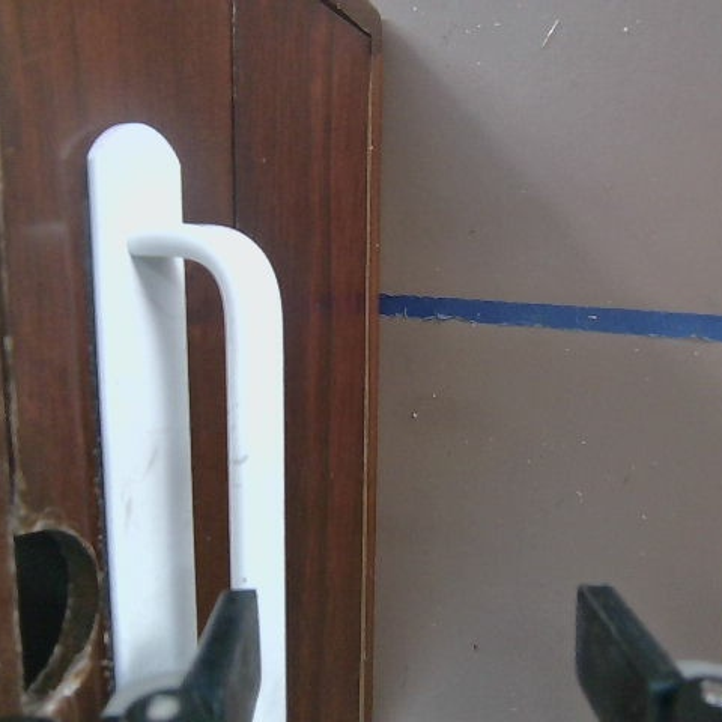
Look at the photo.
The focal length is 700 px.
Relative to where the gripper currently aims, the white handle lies 5.8 centimetres left and 8.5 centimetres up.
